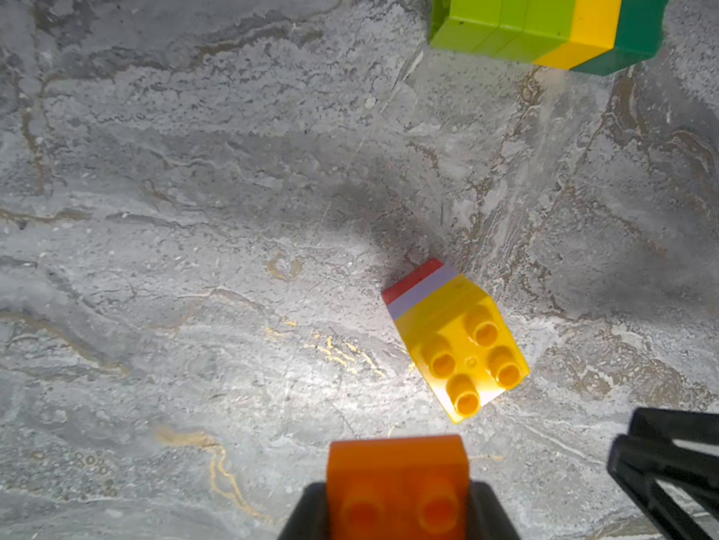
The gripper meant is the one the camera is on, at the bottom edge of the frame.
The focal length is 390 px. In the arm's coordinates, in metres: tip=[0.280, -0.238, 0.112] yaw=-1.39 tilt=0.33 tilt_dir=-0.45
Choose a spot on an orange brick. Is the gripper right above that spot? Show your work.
Orange brick: at (399, 517)
Spot straight below the gripper: (402, 507)
Gap right in the picture: about -0.002 m
Gap up in the picture: about 0.004 m
Picture right, in the arm's axes = (cos(yaw), sin(yaw)) = (cos(-1.39), sin(-1.39)) = (0.180, -0.984)
Picture up, in the arm's axes = (-sin(yaw), cos(yaw)) = (0.984, 0.180)
Move = gap right * picture right + gap up * picture up = -0.002 * (0.180, -0.984) + 0.004 * (0.984, 0.180) = (0.004, 0.003) m
Target = tip + move = (0.280, -0.238) + (0.004, 0.003) = (0.284, -0.235) m
Distance to move = sqrt(0.004^2 + 0.003^2) = 0.005 m
Lined up (within 0.02 m)? 0.005 < 0.02, so yes
